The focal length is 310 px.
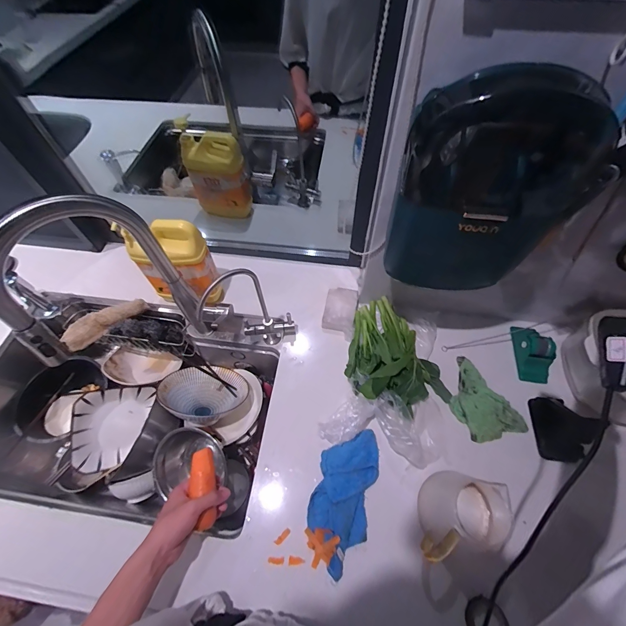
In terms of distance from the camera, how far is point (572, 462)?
0.565 m

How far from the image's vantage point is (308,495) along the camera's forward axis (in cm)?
54.4

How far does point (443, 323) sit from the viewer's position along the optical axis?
28.20 inches

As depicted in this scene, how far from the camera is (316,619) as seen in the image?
1.523 ft

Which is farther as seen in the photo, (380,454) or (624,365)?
(380,454)

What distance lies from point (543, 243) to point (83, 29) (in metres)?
2.568

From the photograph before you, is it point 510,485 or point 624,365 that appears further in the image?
point 510,485

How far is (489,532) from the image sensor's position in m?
0.522

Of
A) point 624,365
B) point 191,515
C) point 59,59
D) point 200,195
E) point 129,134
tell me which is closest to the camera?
point 624,365

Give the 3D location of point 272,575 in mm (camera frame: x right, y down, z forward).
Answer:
(-63, 412, 492)

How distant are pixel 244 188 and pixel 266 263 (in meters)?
0.228

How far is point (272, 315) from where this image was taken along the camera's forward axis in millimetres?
733

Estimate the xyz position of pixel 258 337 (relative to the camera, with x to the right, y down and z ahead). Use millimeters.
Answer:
(-126, 56, 721)

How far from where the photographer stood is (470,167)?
374 millimetres

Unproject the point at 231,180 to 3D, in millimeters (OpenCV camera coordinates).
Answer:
(-207, -339, 800)

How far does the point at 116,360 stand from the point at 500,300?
96.5cm

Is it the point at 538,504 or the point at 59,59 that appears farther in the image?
the point at 59,59

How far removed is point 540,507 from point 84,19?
2.925 metres

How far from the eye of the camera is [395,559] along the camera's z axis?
0.500 metres

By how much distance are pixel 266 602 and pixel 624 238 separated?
0.787 metres

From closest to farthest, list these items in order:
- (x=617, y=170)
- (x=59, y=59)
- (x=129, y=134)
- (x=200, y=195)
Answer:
1. (x=617, y=170)
2. (x=200, y=195)
3. (x=129, y=134)
4. (x=59, y=59)

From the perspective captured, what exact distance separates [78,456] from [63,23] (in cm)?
236.8

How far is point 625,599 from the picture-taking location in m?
0.192
